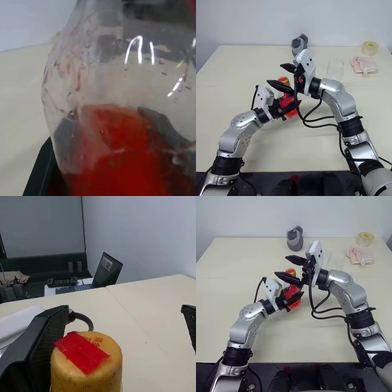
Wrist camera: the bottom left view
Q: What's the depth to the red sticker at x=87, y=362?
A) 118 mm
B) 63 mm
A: B
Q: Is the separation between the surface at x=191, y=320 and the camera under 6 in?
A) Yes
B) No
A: A
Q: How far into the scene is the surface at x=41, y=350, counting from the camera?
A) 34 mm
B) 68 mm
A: B
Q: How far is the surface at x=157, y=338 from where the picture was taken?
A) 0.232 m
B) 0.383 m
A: B
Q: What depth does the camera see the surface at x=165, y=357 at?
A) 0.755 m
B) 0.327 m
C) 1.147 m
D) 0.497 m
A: B
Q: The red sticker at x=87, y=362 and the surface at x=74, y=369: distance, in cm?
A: 0.5 cm
